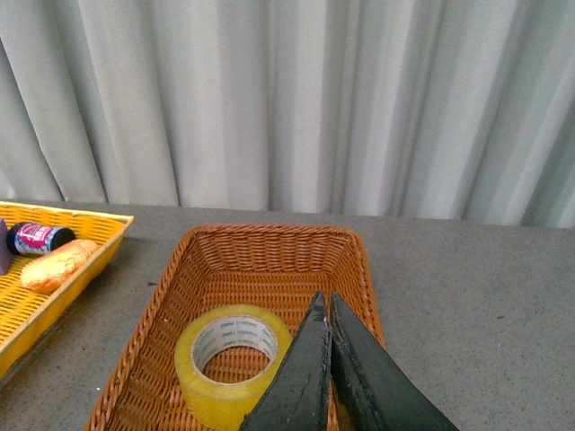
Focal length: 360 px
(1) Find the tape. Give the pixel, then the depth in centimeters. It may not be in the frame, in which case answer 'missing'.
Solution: column 232, row 362, 38 cm
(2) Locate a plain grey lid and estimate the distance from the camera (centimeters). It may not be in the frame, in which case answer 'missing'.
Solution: missing
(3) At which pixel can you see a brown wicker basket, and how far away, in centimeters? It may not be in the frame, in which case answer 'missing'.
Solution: column 364, row 270, 43 cm
